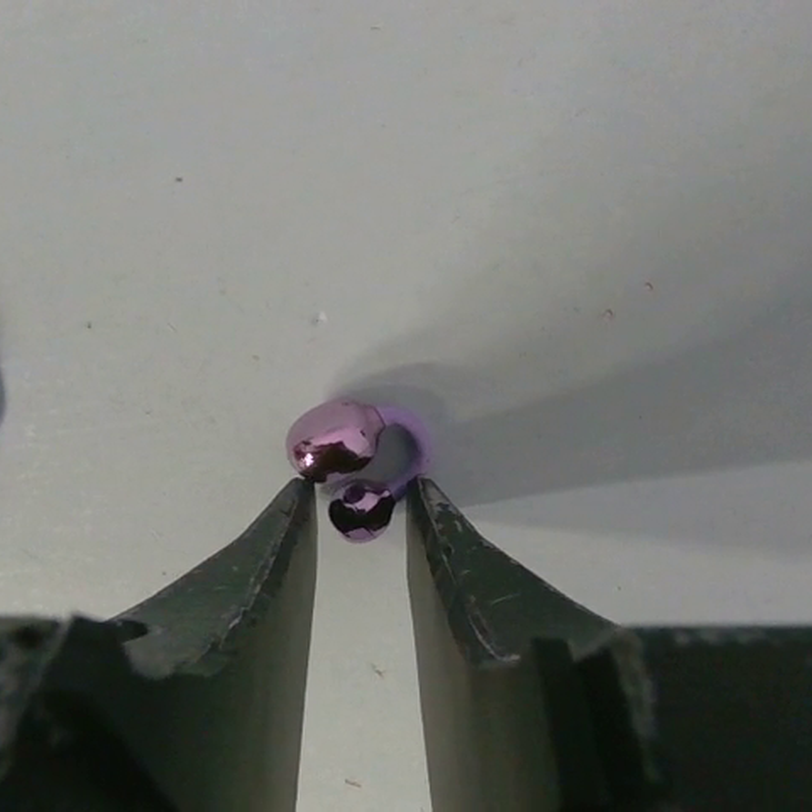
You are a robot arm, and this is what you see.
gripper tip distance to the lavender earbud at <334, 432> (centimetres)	1.7
